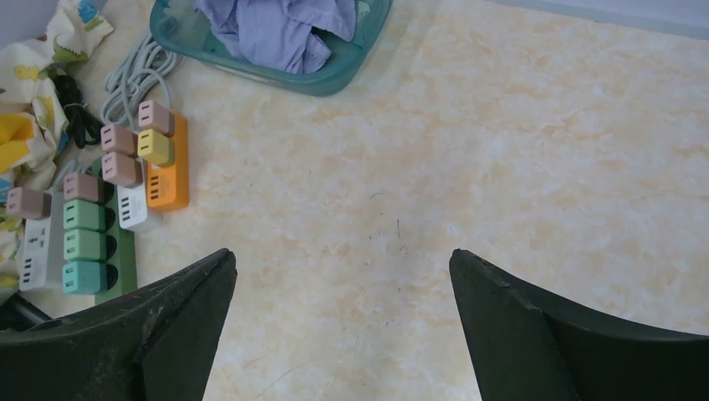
Q: Find the depth of the surface at x=214, y=102. I need it in meters. Number only.
A: 0.59
Q: Please tell me the depth of the surface at x=358, y=48 as seen from the camera. I need it in meters. Number only.
A: 0.48
Q: How far away from the viewer does the surface at x=556, y=112 sit in meters? Number only.
A: 0.47
Q: How far away does the surface at x=108, y=133 sit from the point where this was shot in meters? Number only.
A: 0.52
Q: What distance separates the surface at x=436, y=364 from the camera in meters? Number only.
A: 0.42
